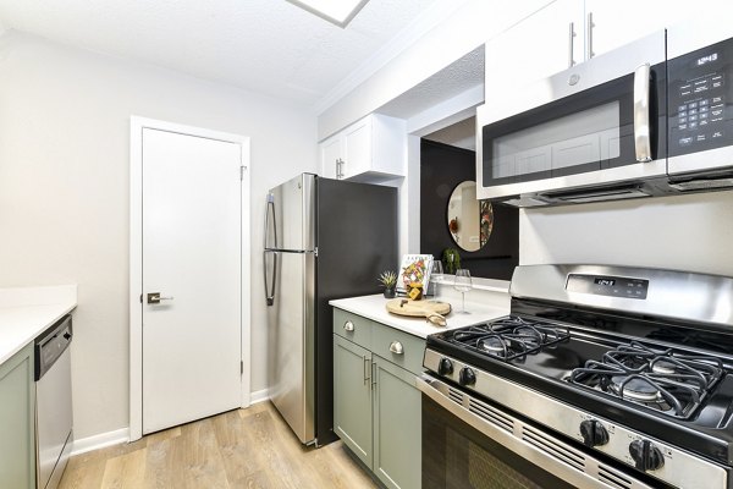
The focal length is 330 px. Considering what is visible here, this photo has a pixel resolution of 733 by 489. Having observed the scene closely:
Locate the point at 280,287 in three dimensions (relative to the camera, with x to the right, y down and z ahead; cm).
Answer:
(-63, 32, 243)

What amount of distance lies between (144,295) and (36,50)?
5.37 feet

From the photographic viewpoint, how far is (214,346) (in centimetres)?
251

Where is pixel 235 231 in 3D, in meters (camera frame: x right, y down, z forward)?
(-1.03, -0.10, 2.60)

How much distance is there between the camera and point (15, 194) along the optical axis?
1.98m

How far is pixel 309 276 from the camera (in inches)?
81.6

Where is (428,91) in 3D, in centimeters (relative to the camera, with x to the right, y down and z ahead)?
(38, -93, 201)

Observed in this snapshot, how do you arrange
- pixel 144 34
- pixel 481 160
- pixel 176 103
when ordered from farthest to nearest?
pixel 176 103, pixel 144 34, pixel 481 160

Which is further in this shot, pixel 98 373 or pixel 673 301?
pixel 98 373

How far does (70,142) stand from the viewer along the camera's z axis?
2107 mm

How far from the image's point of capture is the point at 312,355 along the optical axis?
2076mm

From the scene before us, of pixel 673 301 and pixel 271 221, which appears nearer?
pixel 673 301

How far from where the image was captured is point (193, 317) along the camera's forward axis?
7.97 ft

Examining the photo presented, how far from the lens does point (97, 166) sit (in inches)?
85.7

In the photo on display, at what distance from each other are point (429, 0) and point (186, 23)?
1.38 meters

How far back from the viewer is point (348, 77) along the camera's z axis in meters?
2.50

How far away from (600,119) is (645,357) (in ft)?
2.45

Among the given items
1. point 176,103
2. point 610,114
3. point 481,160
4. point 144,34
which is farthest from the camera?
point 176,103

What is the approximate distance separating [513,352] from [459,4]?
1652mm

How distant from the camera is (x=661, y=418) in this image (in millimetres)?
676

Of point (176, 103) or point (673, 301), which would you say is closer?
point (673, 301)

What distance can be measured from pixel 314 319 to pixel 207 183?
133cm

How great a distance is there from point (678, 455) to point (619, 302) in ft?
2.16
